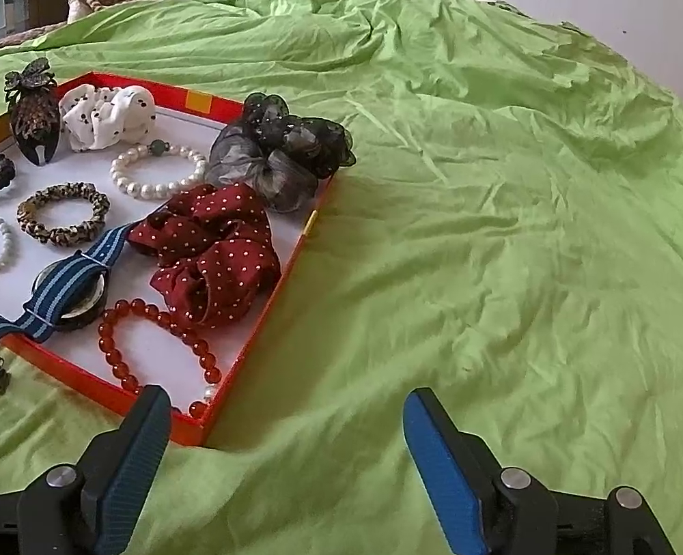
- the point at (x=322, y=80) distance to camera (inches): 19.9
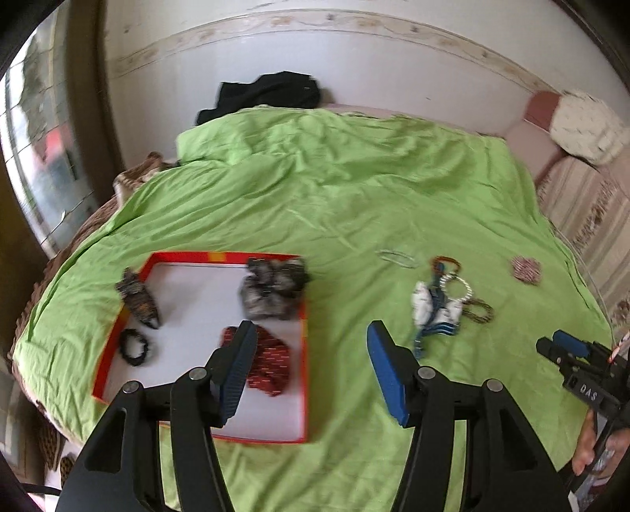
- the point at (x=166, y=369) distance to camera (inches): 9.5
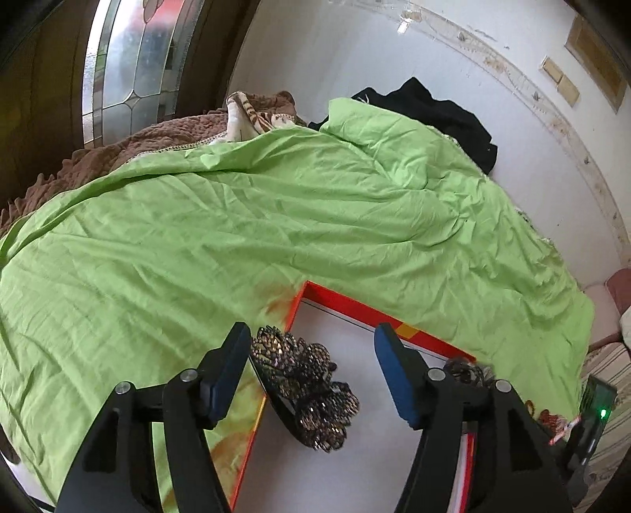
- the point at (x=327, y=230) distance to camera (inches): 12.6
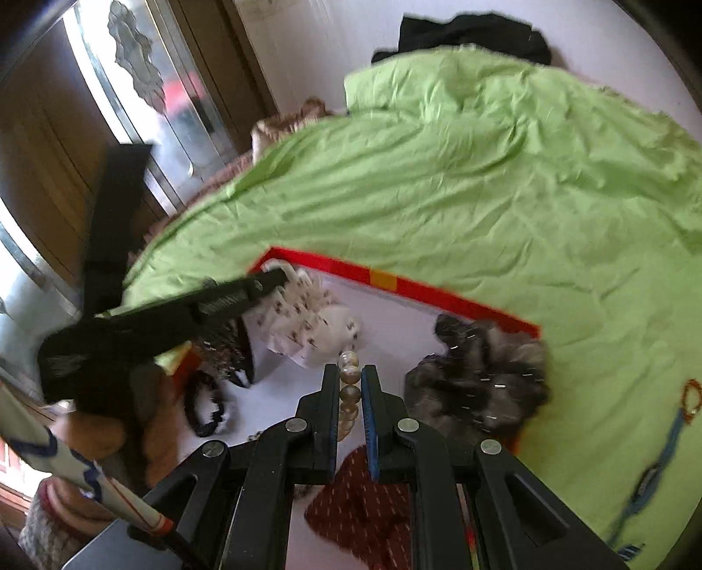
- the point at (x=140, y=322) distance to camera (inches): 3.0
